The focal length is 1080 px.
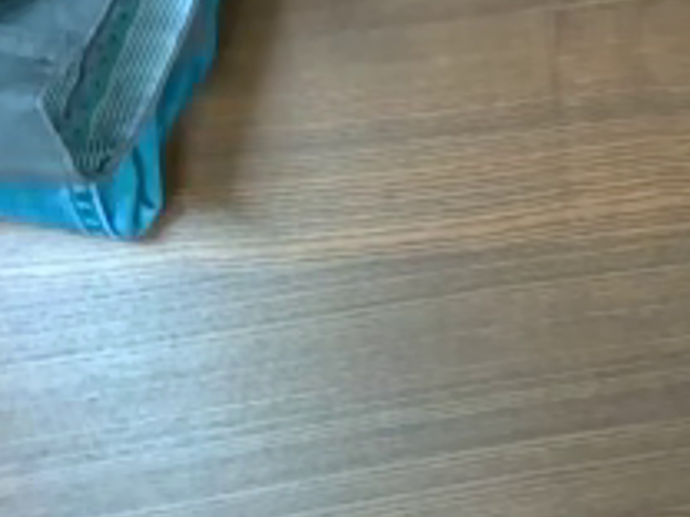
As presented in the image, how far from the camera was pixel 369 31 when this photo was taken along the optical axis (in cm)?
47.8

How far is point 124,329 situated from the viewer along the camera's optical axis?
1.589 ft

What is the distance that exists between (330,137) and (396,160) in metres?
0.03

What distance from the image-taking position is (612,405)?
0.44m

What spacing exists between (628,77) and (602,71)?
0.039 feet

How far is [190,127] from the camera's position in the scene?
489 mm

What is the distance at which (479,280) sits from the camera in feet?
1.50

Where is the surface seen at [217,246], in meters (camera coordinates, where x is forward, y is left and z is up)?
(0.481, 0.050, 0.005)

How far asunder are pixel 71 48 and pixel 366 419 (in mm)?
181

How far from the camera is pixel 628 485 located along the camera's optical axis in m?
0.43

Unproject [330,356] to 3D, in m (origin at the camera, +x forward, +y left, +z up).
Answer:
(0.466, 0.004, -0.041)

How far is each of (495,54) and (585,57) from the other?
3.9cm

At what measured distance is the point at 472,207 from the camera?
461 millimetres

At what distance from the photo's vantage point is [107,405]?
1.581 feet

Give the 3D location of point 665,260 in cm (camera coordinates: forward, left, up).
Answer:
(44.2, -13.4, -0.1)

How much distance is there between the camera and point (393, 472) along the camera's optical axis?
0.46 meters
